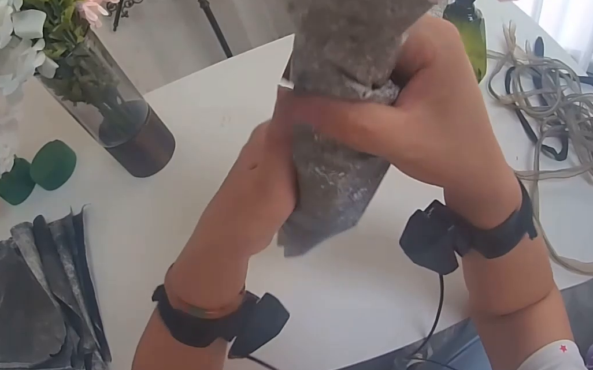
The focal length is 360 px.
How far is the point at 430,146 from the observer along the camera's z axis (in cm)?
14.5

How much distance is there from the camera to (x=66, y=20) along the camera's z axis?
28.9 centimetres

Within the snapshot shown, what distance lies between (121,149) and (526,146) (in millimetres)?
584

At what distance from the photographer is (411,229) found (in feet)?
0.758

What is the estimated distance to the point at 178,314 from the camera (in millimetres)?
240

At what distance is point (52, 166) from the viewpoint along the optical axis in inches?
21.94

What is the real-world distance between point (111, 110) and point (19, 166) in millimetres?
307

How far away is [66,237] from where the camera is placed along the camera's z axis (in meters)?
0.473

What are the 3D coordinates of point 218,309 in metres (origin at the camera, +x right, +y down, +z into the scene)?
(-0.053, 0.092, 0.243)

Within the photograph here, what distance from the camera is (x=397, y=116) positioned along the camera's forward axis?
0.137 meters

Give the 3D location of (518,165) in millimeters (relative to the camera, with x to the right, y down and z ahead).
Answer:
(300, -17, 406)

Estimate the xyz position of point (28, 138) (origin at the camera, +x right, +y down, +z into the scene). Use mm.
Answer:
(-550, -88, 578)

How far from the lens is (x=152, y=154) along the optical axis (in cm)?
49.9

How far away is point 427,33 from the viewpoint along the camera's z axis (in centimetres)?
12.7

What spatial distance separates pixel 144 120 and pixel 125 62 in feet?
2.412
